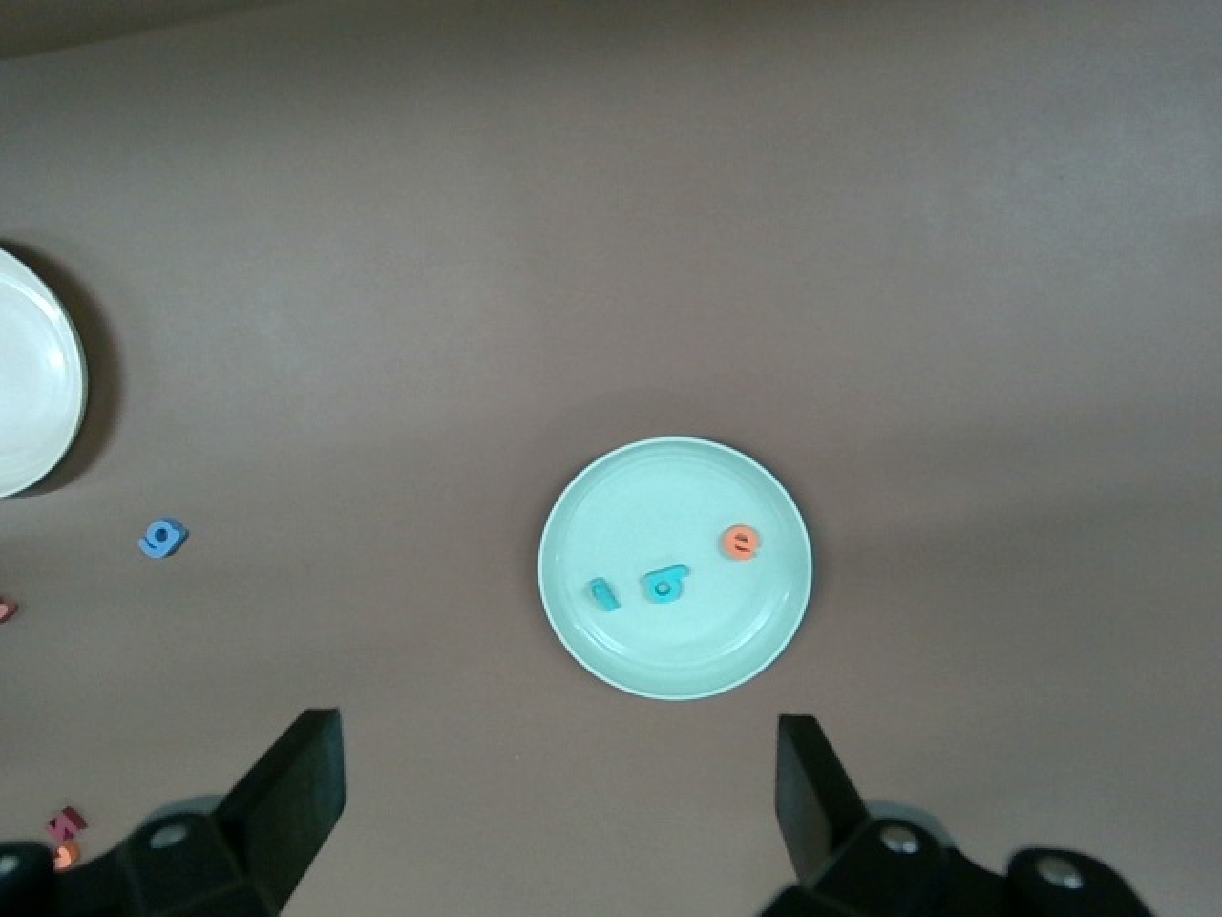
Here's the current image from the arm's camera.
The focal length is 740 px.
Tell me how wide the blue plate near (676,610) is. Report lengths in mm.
199 mm
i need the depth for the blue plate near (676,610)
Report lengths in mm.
561 mm
